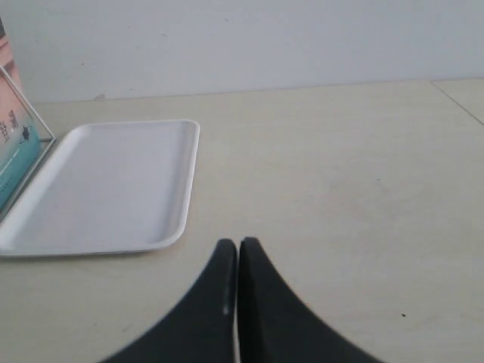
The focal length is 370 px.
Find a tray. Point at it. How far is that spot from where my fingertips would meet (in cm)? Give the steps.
Where the fingertips would meet: pixel (238, 264), depth ≈ 12.0 cm
Tray: pixel (113, 185), depth ≈ 44.9 cm
Forward = object depth - fingertip depth = 44.9 - 12.0 = 32.9 cm
Right of the fingertips ≈ -15.2 cm
Down from the fingertips ≈ -0.8 cm
Distance = √(forward² + right² + down²) = √(32.9² + (-15.2)² + (-0.8)²) = 36.3 cm
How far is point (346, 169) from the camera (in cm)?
45.9
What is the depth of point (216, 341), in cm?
6.5
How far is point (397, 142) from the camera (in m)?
0.502
